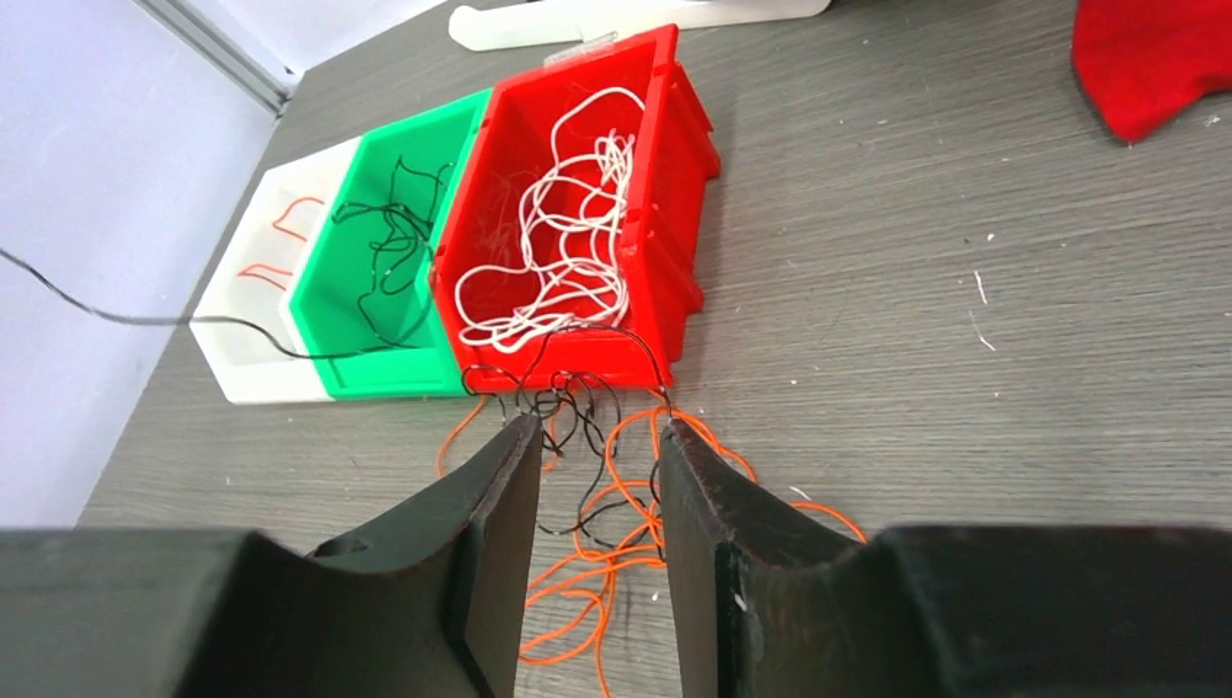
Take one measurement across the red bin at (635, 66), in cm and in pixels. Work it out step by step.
Real size ≈ 13.4 cm
Edges: (450, 212), (700, 206)
Apparent size = √((700 − 450)² + (212 − 206)²) = 250 px
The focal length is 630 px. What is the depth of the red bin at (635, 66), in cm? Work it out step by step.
Depth = focal length × real size ÷ apparent size = 630 × 13.4 ÷ 250 = 33.8 cm
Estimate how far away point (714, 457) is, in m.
0.115
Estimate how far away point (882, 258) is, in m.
0.288
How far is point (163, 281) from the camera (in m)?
0.727
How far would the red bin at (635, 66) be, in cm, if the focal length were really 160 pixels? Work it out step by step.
Depth = focal length × real size ÷ apparent size = 160 × 13.4 ÷ 250 = 8.6 cm
